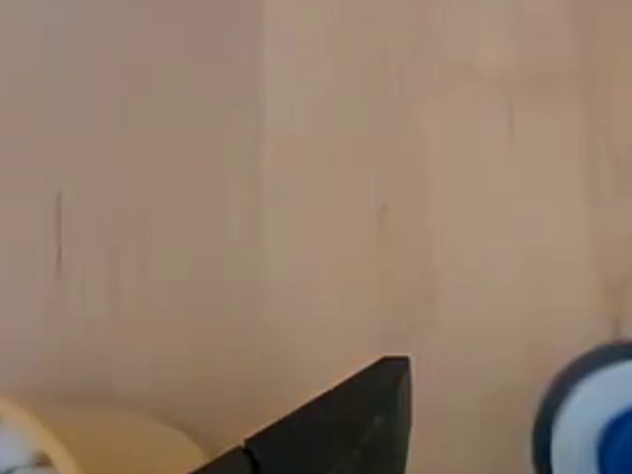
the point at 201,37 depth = 25.1 centimetres
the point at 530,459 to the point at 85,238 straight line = 15.1 centimetres
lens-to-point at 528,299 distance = 19.9 centimetres
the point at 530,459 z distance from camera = 19.0 centimetres
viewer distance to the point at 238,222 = 23.3 centimetres
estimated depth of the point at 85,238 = 24.9 centimetres
